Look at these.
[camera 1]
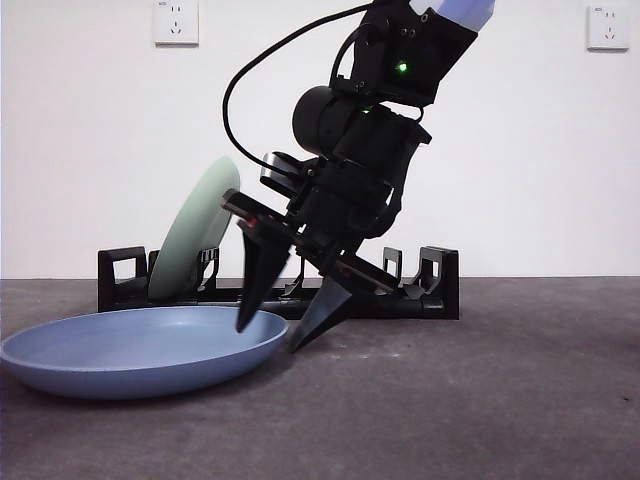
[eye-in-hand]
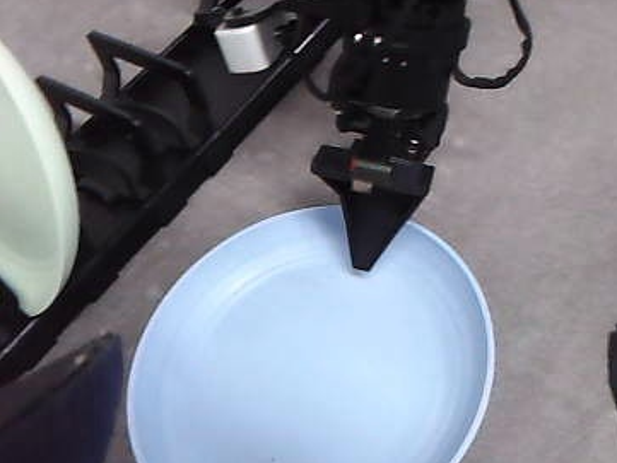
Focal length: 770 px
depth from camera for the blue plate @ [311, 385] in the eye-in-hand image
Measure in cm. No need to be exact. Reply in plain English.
The estimated depth of the blue plate @ [311, 385] in the eye-in-hand image from the camera is 43 cm.
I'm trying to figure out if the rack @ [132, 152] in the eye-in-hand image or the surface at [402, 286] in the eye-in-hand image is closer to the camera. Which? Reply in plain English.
The nearer to the camera, of the rack @ [132, 152] in the eye-in-hand image and the surface at [402, 286] in the eye-in-hand image, is the surface at [402, 286] in the eye-in-hand image.
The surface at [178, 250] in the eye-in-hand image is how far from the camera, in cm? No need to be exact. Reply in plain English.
The distance from the camera to the surface at [178, 250] in the eye-in-hand image comes out to 52 cm.
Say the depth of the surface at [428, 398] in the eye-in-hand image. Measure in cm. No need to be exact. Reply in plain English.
The surface at [428, 398] in the eye-in-hand image sits 41 cm from the camera.
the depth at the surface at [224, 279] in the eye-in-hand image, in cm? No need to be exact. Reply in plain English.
Along the camera's viewing axis, the surface at [224, 279] in the eye-in-hand image is 47 cm out.
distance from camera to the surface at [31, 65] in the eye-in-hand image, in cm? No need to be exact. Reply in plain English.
Relative to the camera, the surface at [31, 65] in the eye-in-hand image sits at a depth of 68 cm.
